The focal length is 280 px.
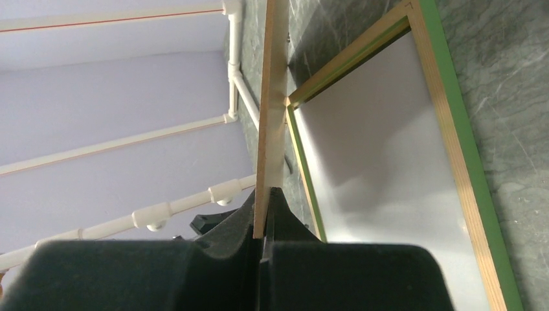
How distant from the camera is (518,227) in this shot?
0.230 metres

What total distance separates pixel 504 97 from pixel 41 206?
101.2 cm

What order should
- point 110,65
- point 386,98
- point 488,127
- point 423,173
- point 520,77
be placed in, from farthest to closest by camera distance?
point 110,65 > point 386,98 > point 423,173 > point 488,127 > point 520,77

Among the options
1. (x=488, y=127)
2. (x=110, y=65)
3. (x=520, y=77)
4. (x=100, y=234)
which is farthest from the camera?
(x=110, y=65)

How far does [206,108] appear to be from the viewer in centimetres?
95.0

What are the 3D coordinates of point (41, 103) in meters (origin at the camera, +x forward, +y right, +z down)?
(0.792, -0.680, -0.145)

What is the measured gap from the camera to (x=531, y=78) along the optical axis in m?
0.201

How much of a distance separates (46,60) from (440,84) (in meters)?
0.968

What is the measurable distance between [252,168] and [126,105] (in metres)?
0.442

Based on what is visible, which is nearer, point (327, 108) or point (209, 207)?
point (327, 108)

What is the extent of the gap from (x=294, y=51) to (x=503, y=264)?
1.388 feet

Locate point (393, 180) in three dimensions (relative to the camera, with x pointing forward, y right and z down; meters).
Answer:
(0.351, 0.143, 0.033)

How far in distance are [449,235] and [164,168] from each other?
31.48 inches

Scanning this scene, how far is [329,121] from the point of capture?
45.4cm

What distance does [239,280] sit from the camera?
51mm

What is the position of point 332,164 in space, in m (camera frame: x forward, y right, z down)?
(0.475, 0.089, 0.018)

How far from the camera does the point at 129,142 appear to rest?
852 millimetres

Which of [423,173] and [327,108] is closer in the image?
[423,173]

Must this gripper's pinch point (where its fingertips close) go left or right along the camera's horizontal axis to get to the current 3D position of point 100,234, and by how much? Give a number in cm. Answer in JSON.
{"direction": "left", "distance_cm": 31.2}

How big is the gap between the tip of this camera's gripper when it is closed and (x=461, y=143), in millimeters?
191

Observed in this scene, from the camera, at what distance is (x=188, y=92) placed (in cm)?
93.7

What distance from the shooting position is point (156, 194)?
86.2 cm

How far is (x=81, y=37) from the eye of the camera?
0.712m

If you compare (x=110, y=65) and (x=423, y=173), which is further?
(x=110, y=65)

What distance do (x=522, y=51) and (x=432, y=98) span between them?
6.9cm

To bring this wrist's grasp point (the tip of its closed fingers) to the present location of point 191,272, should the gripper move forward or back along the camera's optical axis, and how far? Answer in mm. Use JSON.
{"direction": "back", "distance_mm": 116}

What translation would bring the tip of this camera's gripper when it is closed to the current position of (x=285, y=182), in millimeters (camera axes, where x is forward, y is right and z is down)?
(539, 21, 50)
